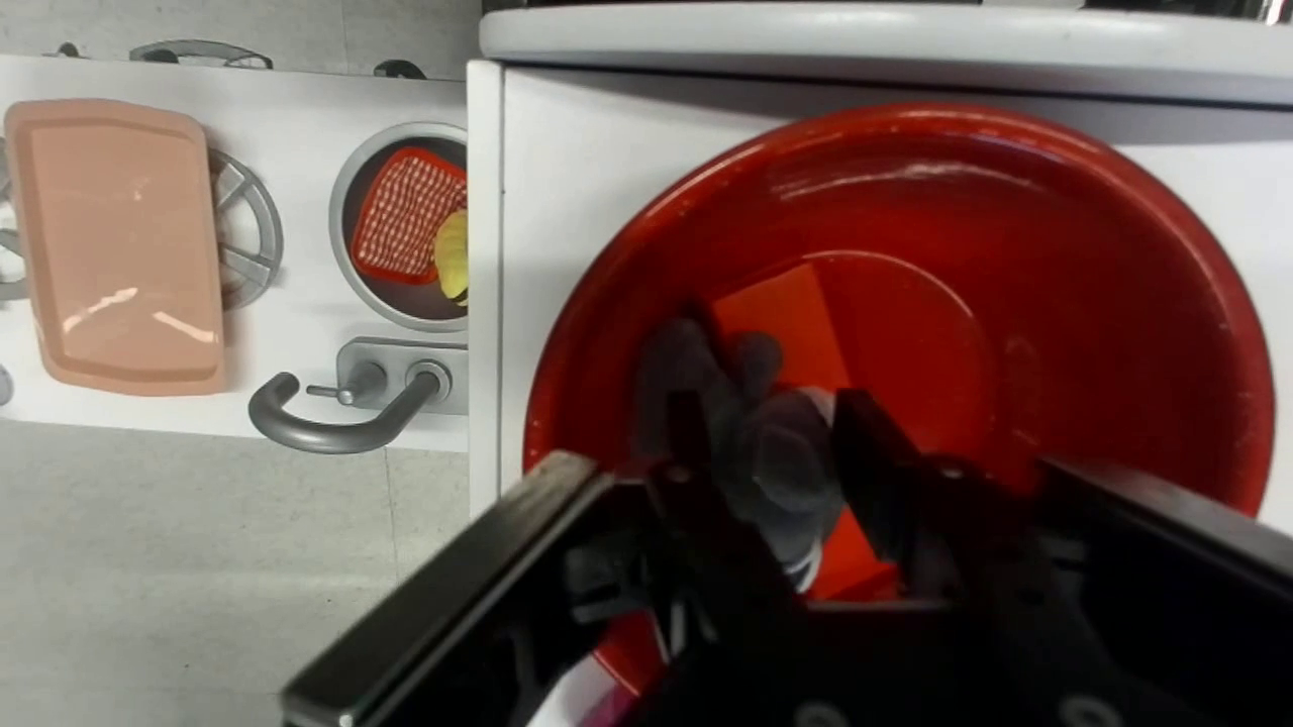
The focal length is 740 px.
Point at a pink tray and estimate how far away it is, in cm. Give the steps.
Position in the image: (120, 251)
Endpoints: (102, 100), (131, 393)
Apparent span = √((131 − 102)² + (393 − 100)²) = 294 px
True span ≈ 22.6 cm
Depth = focal length × true span ÷ apparent span = 740 × 22.6 ÷ 294 = 56.9 cm
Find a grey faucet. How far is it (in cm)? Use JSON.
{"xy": [333, 429], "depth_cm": 47.0}
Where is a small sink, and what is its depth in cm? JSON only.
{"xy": [347, 236], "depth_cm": 58.1}
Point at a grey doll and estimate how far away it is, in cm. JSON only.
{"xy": [794, 459], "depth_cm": 16.1}
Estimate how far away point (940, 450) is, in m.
0.214
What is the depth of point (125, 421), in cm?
63.2
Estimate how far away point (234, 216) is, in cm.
57.9
